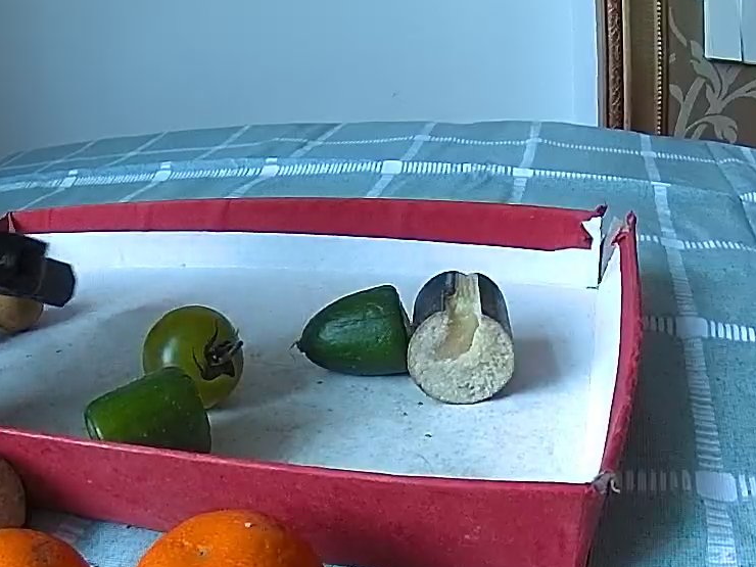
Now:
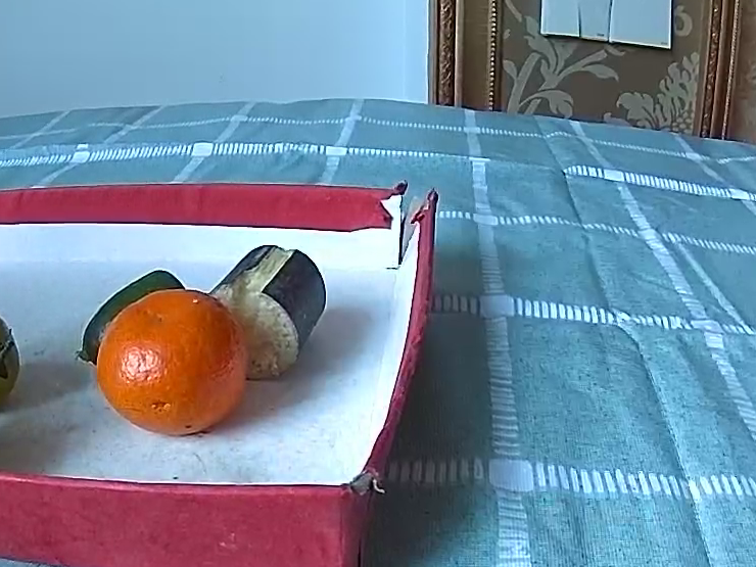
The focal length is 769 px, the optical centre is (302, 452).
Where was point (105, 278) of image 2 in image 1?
[312, 287]
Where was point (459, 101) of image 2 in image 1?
[629, 125]
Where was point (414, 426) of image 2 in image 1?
[631, 435]
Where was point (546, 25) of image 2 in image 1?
[709, 49]
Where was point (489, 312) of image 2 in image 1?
[685, 332]
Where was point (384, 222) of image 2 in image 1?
[584, 242]
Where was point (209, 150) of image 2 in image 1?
[399, 168]
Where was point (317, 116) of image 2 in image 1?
[498, 138]
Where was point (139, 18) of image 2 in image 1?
[312, 37]
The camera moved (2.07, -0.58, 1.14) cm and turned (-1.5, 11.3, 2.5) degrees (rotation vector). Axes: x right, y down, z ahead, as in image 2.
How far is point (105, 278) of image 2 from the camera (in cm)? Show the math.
Match in image 1: (312, 287)
Lens distortion: too large to triangulate
Estimated depth: about 31.1 cm
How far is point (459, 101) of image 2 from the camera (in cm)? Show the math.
Match in image 1: (629, 125)
Lens distortion: too large to triangulate
Estimated depth: about 77.2 cm
